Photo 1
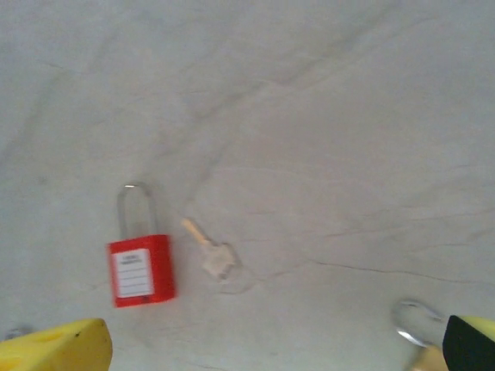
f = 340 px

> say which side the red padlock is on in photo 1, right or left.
left
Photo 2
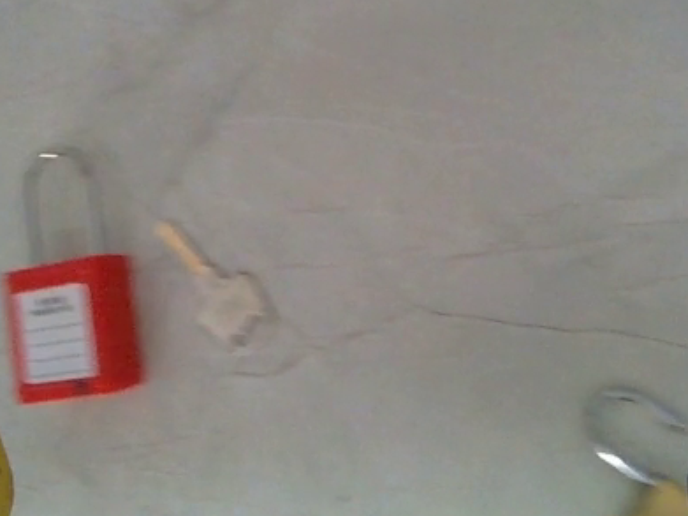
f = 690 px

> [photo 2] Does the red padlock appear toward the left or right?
left
